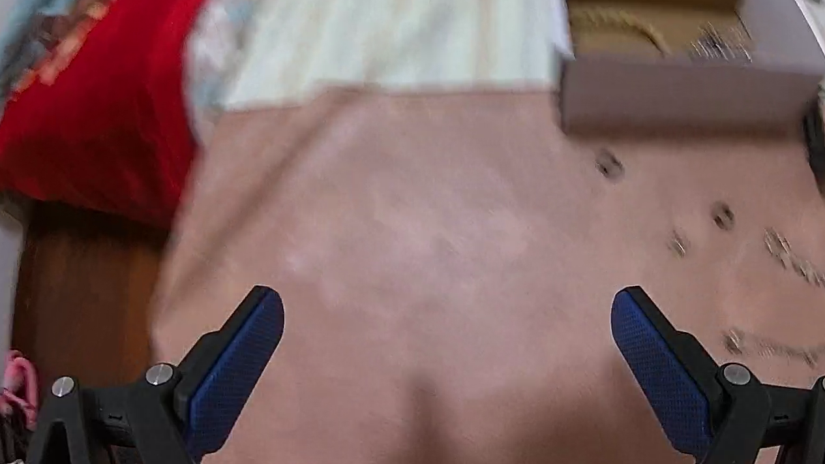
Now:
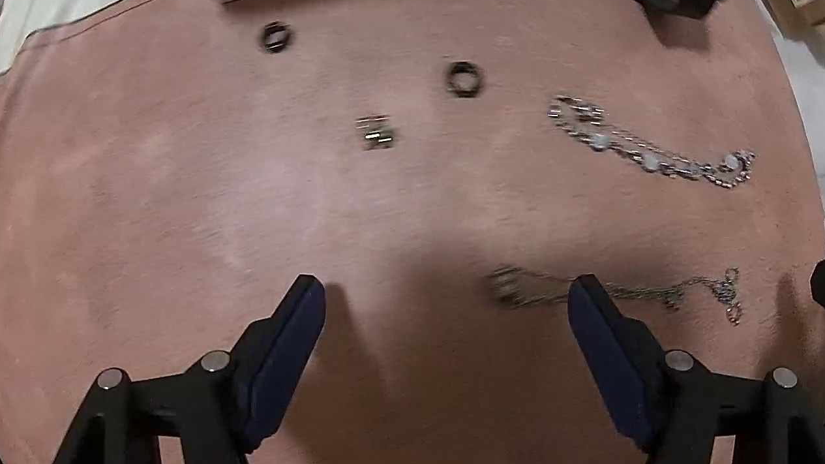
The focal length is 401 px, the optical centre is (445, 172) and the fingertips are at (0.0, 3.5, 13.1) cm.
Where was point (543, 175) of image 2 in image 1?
[758, 277]
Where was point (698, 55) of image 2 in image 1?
out of view
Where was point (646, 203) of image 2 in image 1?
[805, 299]
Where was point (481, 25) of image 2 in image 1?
[731, 179]
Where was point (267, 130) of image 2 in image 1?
[606, 231]
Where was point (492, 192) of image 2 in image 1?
[733, 286]
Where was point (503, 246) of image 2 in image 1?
[736, 317]
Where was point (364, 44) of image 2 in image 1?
[666, 182]
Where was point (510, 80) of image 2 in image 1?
[745, 218]
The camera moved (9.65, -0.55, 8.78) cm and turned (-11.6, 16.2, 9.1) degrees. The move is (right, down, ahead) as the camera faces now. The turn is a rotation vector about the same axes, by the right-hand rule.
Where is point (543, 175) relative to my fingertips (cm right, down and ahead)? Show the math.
In image 1: (758, 277)
Lens distortion: too large to triangulate
Depth ≈ 14.0 cm
Right of the camera = (x - centre x) * depth / focal length = (543 - 445) * 14.0 / 401 = 3.4 cm
Down from the camera = (y - centre y) * depth / focal length = (175 - 172) * 14.0 / 401 = 0.1 cm
From the fingertips = (right, down, depth) - fingertips = (3.4, 0.1, 14.0) - (0.0, 3.5, 13.1) = (3.4, -3.4, 0.9) cm
Between the fingers? no
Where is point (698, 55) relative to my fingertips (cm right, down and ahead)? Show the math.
In image 1: out of view, so can't triangulate
Depth ≈ 15.5 cm
Right of the camera ≈ 11.9 cm
Down from the camera ≈ -5.5 cm
From the fingertips = (right, down, depth) - fingertips = (11.9, -5.5, 15.5) - (0.0, 3.5, 13.1) = (11.9, -9.0, 2.4) cm
Between the fingers? no
